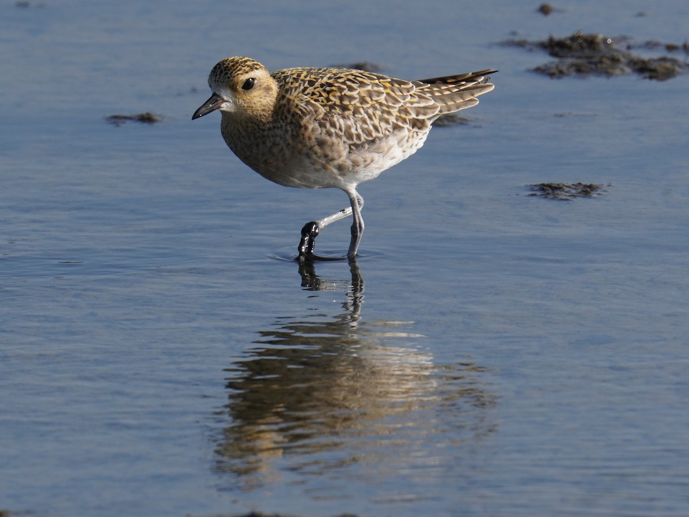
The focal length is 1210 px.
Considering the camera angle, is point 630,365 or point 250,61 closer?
point 630,365

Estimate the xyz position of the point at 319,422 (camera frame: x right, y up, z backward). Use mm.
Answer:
(-129, -845, -6250)

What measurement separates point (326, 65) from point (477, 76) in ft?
11.4

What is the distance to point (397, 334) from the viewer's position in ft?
25.0

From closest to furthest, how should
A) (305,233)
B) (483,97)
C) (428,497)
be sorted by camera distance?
(428,497) < (305,233) < (483,97)

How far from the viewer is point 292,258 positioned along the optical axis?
30.2 feet

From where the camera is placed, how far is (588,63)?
1433 centimetres

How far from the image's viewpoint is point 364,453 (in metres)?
5.86

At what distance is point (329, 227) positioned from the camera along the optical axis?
10484mm

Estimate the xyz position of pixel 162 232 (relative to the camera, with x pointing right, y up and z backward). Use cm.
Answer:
(-145, 21, -960)

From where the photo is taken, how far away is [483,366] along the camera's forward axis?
7.01 m

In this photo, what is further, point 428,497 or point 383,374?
point 383,374

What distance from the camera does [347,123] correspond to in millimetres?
9484

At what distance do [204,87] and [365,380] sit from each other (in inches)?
290

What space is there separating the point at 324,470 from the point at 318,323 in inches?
89.0

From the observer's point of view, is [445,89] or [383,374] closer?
[383,374]

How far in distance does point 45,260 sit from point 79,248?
14.3 inches

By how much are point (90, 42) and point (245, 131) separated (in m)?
6.19

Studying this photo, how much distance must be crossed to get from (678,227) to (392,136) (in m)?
2.38

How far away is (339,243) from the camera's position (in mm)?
9945

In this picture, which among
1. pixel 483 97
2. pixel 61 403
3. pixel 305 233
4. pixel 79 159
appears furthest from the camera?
pixel 483 97

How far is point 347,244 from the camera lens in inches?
389

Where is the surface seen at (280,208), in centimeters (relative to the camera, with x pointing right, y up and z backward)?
(-55, 43, -1039)
